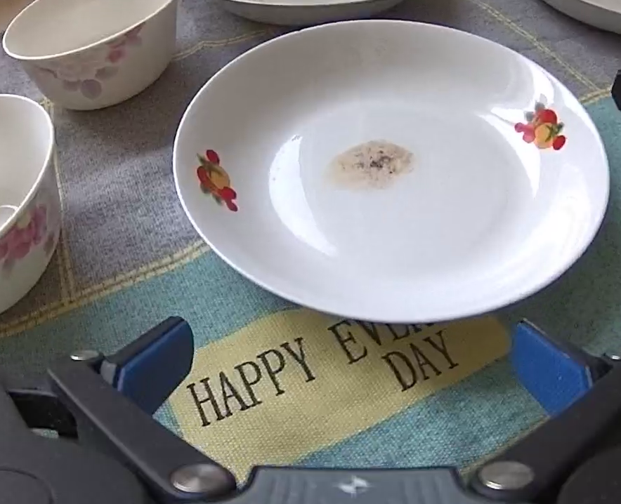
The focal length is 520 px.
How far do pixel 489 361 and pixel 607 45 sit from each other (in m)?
0.262

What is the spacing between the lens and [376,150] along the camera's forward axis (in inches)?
9.30

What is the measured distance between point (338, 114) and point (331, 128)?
0.035 ft

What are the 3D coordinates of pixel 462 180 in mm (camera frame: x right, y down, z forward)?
(66, -31, 222)

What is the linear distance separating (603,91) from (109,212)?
281 mm

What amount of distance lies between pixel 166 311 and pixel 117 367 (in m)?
0.092

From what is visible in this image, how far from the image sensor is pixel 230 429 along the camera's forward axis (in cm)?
16.9

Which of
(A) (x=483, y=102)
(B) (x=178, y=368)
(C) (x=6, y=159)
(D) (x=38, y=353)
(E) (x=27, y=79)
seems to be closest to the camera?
(B) (x=178, y=368)

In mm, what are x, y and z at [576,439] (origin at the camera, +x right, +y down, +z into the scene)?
(38, 29, 67)

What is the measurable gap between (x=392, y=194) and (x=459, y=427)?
0.102 meters

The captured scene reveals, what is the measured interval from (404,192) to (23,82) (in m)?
0.269

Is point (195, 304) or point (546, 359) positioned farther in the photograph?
point (195, 304)

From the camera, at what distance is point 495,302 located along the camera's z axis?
155 mm

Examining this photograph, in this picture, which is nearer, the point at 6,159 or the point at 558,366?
the point at 558,366

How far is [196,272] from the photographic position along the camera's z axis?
0.683 ft

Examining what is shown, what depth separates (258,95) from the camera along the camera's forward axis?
0.244 meters

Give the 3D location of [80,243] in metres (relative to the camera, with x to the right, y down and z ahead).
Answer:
(-0.104, -0.002, 0.221)

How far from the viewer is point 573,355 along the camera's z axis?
0.105 meters

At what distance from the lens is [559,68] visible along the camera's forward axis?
282mm

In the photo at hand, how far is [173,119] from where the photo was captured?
0.888ft

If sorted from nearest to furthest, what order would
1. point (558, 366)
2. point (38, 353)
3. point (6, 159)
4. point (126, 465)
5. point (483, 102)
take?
point (126, 465), point (558, 366), point (38, 353), point (6, 159), point (483, 102)

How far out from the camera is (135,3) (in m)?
0.295

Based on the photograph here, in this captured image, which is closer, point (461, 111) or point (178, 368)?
point (178, 368)
